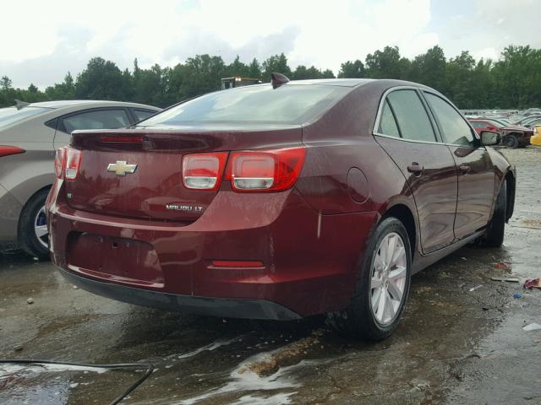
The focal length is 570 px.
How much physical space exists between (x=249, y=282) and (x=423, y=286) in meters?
2.20

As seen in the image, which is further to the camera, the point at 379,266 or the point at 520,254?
the point at 520,254

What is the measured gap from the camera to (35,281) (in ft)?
15.7

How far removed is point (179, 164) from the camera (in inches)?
109

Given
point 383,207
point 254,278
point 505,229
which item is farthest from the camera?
point 505,229

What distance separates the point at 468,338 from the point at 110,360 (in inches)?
79.7

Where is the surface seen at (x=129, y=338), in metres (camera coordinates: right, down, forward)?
(-0.83, 0.81, 3.41)

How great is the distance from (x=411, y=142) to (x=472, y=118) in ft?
91.5

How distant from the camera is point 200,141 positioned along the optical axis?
2740 millimetres

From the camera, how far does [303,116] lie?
3.16 metres

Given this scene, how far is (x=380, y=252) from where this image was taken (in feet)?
10.6

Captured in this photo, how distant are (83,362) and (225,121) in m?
1.54

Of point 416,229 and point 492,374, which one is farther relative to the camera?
point 416,229

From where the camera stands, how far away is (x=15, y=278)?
4875 mm

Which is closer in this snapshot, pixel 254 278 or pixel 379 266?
pixel 254 278

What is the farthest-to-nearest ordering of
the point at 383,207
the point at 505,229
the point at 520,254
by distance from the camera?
the point at 505,229 > the point at 520,254 > the point at 383,207

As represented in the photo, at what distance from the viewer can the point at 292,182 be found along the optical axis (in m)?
2.68

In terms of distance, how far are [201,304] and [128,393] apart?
0.53 m

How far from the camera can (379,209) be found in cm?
311

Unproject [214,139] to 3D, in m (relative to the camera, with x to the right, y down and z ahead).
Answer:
(-0.27, -0.30, 2.73)

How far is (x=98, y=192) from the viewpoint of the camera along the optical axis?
9.88 ft

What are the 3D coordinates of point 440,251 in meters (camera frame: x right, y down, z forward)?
(1.23, 0.36, 4.15)

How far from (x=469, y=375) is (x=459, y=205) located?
1.76 m
